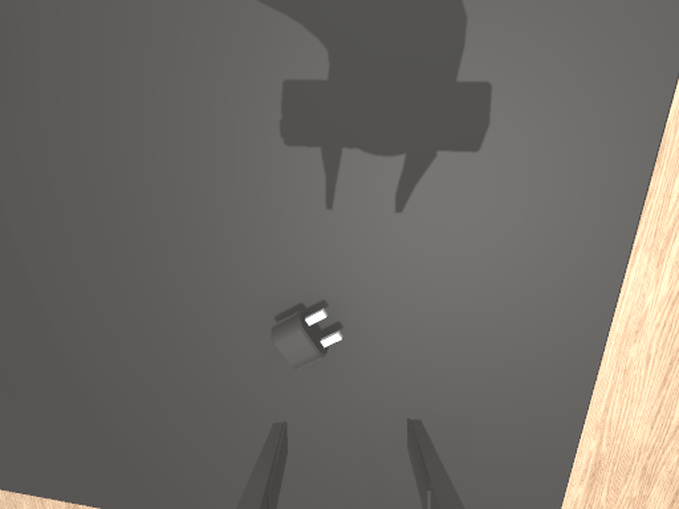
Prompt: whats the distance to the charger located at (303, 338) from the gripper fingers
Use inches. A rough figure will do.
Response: Approx. 7 inches.

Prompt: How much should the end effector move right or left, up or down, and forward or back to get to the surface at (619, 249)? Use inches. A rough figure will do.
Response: 7 inches to the right, 2 inches up and 6 inches forward.

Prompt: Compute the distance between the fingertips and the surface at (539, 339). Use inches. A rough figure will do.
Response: Approx. 9 inches.

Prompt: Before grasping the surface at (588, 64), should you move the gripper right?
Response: Yes.

